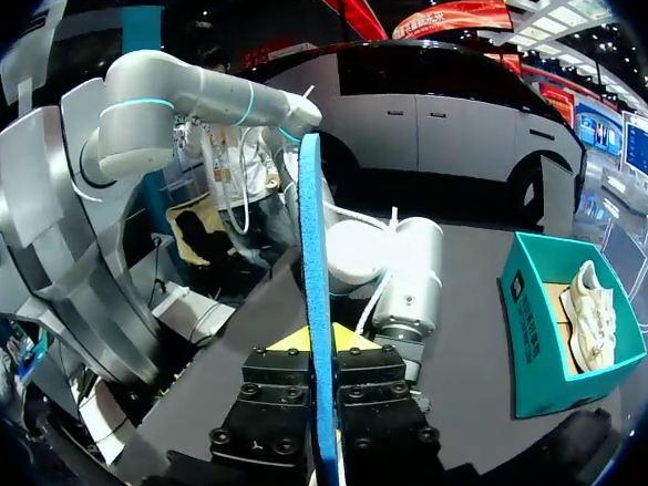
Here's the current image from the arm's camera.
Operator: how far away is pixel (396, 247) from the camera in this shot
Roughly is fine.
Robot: 0.36 meters from the camera.
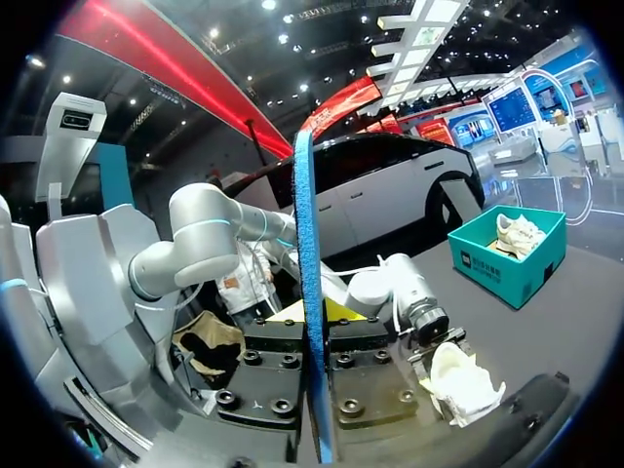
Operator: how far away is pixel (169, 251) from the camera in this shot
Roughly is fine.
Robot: 0.33 meters from the camera.
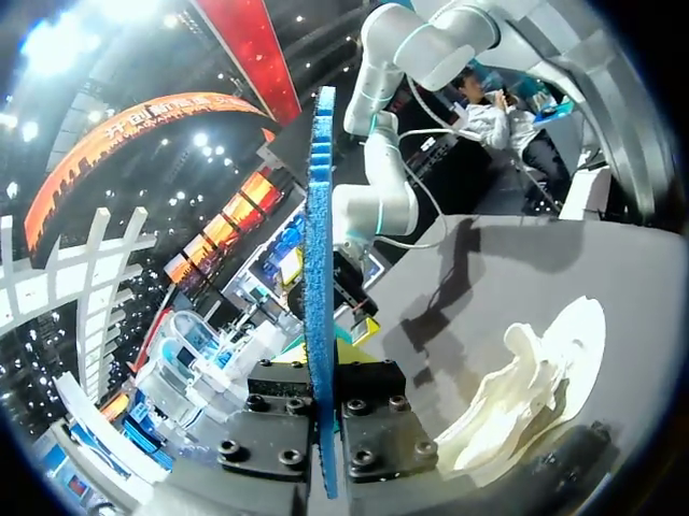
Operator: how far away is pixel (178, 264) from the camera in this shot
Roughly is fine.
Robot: 5.78 meters from the camera.
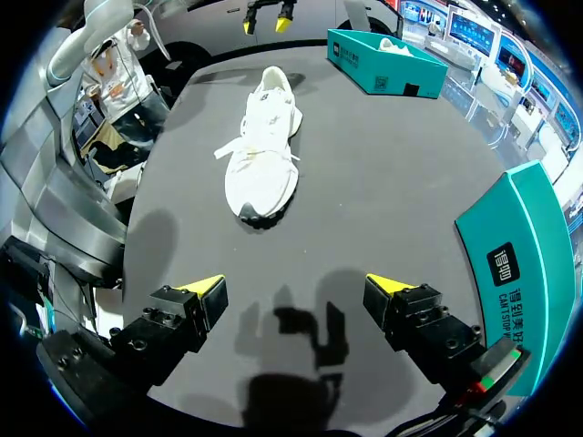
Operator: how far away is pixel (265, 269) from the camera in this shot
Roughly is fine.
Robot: 0.25 meters from the camera.
